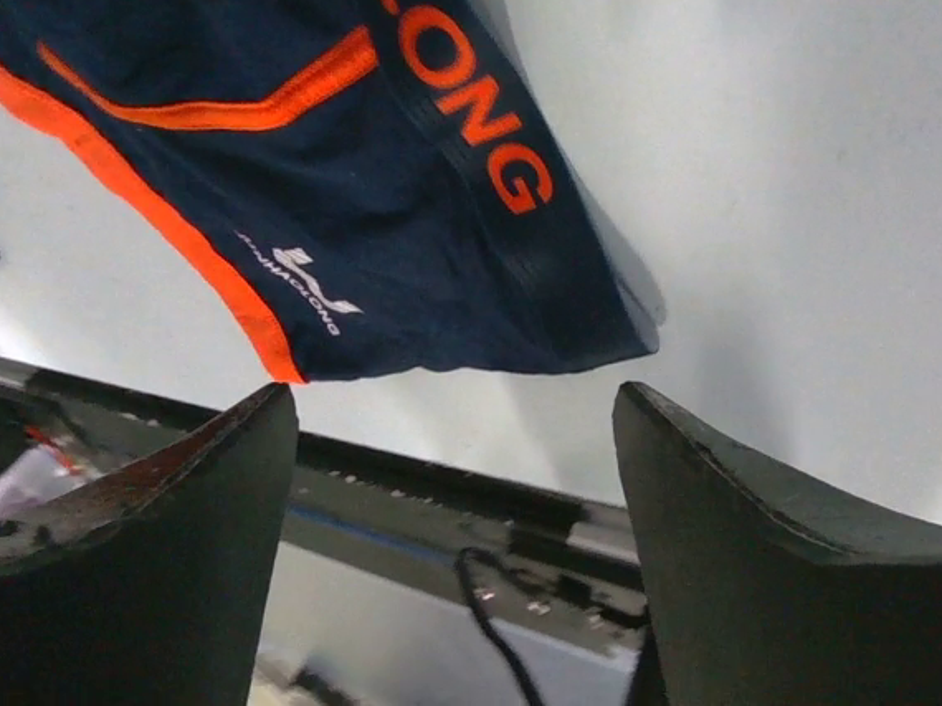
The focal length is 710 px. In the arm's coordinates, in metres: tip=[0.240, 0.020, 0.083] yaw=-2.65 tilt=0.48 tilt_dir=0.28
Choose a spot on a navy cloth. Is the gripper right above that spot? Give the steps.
Navy cloth: at (187, 4)
Going straight down, the gripper lands at: (572, 213)
Error right in the image ~ -0.111 m
Error up in the image ~ 0.041 m
Image right, in the arm's axes = (cos(yaw), sin(yaw)) = (cos(-2.65), sin(-2.65)) = (-0.882, -0.472)
Image up, in the arm's axes = (-sin(yaw), cos(yaw)) = (0.472, -0.882)
Move = error right * image right + error up * image up = -0.111 * (-0.882, -0.472) + 0.041 * (0.472, -0.882) = (0.117, 0.016) m
Target = tip + move = (0.240, 0.020) + (0.117, 0.016) = (0.357, 0.036) m
Length of the move = sqrt(0.117**2 + 0.016**2) = 0.118 m
Lined up (within 0.02 m)? 0.118 >= 0.02, so no
